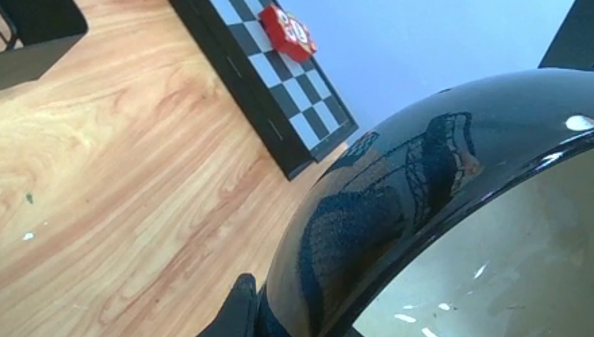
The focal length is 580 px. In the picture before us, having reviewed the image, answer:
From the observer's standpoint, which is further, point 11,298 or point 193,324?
point 193,324

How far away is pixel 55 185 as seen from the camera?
1.158 feet

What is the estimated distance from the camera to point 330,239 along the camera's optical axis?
3.66 inches

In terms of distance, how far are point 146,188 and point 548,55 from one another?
29.2cm

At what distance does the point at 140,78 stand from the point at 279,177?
172 mm

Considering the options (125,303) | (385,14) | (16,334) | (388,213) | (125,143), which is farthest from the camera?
(385,14)

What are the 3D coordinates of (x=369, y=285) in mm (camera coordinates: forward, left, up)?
(82, -10, -17)

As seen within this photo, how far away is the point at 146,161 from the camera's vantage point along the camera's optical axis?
0.432m

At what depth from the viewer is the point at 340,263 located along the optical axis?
0.288 feet

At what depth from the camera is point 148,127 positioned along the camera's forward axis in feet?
1.492

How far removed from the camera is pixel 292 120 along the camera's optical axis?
0.580m

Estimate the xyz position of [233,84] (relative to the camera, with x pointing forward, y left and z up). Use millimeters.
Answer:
(580, 63, 82)

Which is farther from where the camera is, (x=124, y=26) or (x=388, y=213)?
(x=124, y=26)

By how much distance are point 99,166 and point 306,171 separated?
280 millimetres

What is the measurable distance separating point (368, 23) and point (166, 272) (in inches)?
18.17

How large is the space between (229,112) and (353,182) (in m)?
0.478

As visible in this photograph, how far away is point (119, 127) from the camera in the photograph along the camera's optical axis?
427 millimetres

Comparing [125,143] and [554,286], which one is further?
[125,143]

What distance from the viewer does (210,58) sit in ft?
1.906

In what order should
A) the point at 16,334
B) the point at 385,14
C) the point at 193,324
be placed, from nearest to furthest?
the point at 16,334 < the point at 193,324 < the point at 385,14

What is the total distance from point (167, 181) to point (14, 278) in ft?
0.516

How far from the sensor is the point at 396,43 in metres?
0.735

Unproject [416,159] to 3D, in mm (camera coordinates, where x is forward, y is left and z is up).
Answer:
(93, -19, 1)
